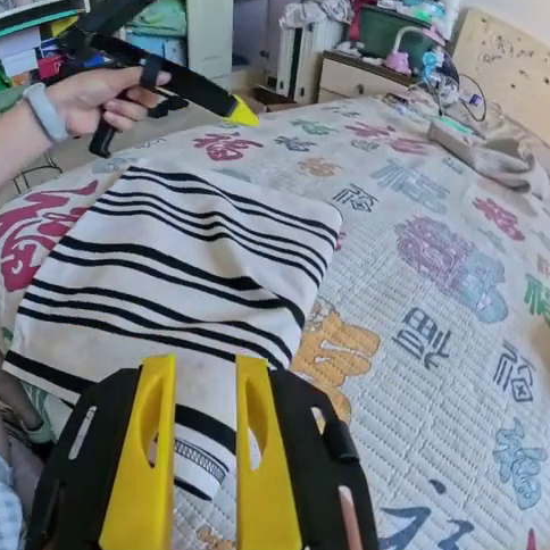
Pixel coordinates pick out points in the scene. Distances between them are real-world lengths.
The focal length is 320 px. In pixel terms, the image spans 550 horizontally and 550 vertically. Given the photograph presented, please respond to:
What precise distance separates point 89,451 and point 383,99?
4.237ft

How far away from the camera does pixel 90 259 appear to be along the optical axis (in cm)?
29.4

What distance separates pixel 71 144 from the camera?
157.3 centimetres

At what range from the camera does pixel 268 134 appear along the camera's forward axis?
0.634 metres

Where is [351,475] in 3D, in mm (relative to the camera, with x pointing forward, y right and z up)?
(70, 22, -48)

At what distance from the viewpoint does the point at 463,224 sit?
1.679ft

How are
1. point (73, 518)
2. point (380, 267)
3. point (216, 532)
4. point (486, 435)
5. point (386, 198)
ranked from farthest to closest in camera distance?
1. point (386, 198)
2. point (380, 267)
3. point (486, 435)
4. point (216, 532)
5. point (73, 518)

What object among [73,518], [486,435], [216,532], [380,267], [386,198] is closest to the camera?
[73,518]

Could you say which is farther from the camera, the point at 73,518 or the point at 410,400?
the point at 410,400

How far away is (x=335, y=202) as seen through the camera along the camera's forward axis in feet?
1.531

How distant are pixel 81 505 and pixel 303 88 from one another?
7.177 ft

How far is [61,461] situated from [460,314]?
40.5 centimetres

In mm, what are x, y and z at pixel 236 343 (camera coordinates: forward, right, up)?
(258, -31, -55)

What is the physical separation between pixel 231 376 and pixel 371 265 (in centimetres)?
23.1

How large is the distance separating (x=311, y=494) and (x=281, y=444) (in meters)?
0.016

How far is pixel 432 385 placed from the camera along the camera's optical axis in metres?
0.285

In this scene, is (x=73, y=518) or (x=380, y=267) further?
(x=380, y=267)

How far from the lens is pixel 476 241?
48.3 centimetres

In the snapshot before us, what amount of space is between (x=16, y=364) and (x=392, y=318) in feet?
1.266

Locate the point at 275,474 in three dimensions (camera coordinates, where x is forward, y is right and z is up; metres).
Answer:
(0.066, 0.002, -0.046)

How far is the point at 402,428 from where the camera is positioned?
25.0 centimetres

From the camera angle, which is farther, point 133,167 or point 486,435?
point 133,167

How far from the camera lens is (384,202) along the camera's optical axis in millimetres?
491
